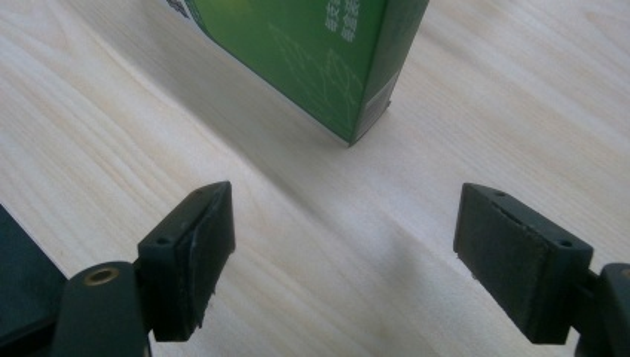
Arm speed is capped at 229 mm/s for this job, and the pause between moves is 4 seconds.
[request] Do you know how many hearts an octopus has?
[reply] Three hearts.
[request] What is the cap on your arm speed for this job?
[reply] The arm speed is capped at 229 mm/s.
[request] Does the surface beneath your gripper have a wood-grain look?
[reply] Yes, it does.
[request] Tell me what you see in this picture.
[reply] A green box with pale lettering stands on a light wood-grain surface, with my two black gripper fingers open in front of it.
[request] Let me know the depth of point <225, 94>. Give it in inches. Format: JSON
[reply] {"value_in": 6.0}
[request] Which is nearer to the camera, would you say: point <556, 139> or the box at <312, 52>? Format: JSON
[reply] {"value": "box at <312, 52>"}
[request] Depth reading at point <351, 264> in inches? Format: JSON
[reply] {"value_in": 5.1}
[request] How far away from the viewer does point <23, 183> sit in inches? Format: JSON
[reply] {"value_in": 5.4}
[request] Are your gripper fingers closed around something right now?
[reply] No, they're empty.
